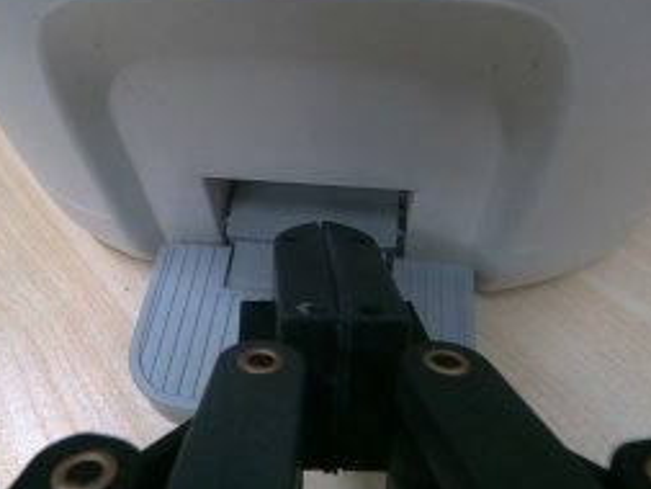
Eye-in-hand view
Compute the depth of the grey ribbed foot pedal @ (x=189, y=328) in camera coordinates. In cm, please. approximately 9.2 centimetres
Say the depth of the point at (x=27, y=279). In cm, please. approximately 12.9 centimetres
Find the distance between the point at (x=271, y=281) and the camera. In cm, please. approximately 9.9 centimetres
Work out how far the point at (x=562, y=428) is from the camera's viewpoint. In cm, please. approximately 11.0 centimetres
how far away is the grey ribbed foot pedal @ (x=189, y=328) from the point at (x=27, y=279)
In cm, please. approximately 6.2 centimetres
